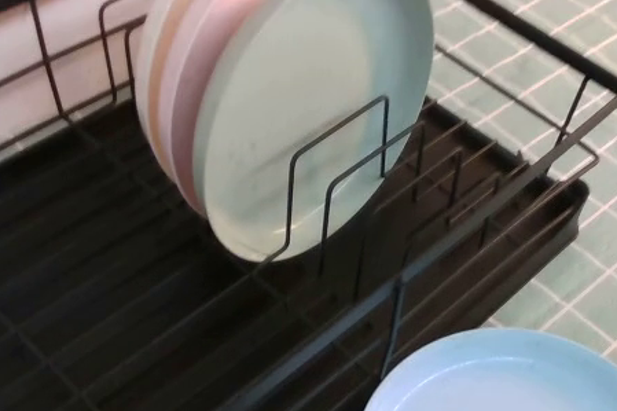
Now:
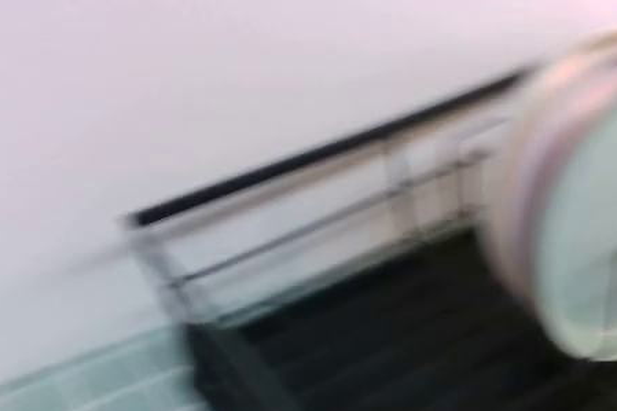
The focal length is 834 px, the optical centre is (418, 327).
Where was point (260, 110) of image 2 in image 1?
out of view
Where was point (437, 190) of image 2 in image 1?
[93, 53]
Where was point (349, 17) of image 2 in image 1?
out of view
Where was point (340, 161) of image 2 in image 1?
out of view
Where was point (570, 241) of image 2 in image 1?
[237, 147]
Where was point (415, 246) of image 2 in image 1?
[73, 121]
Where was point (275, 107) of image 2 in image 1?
out of view
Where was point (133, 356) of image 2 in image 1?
out of view
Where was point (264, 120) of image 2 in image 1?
out of view
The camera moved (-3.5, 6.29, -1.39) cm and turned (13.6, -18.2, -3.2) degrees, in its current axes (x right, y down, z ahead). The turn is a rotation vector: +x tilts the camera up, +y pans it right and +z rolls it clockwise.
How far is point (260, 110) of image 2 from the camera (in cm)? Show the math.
Same point in image 1: out of view, so can't triangulate
Depth: about 57.6 cm
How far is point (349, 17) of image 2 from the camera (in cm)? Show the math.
Same point in image 1: out of view, so can't triangulate
Depth: about 57.3 cm
